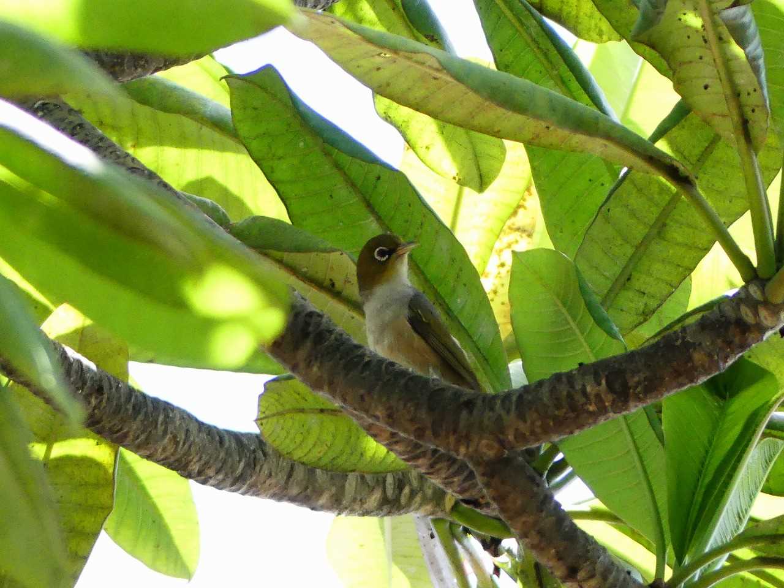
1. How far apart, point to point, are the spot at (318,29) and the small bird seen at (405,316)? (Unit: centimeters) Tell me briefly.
~29.1 centimeters
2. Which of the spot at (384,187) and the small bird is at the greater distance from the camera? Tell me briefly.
Probably the small bird.
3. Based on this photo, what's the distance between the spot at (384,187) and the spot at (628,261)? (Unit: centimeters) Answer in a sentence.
That's roughly 9.7 centimeters.
